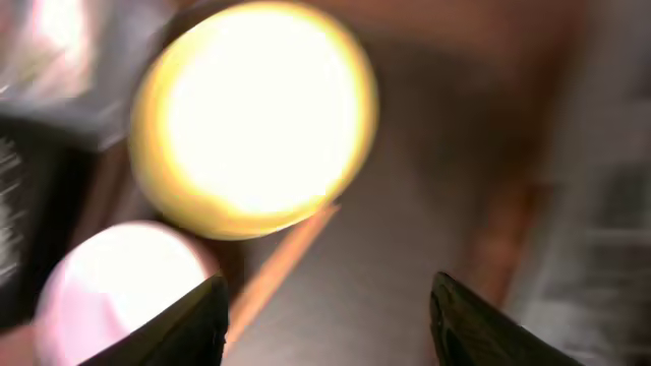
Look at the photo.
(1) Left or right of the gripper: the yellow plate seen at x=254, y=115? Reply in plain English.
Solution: Measured against the claw, the yellow plate seen at x=254, y=115 lies left.
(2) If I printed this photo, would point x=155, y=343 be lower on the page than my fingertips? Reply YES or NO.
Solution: YES.
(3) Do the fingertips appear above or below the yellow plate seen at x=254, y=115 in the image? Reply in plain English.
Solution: The fingertips appear below the yellow plate seen at x=254, y=115 in the image.
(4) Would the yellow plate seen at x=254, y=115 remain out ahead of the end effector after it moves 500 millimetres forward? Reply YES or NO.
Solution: NO
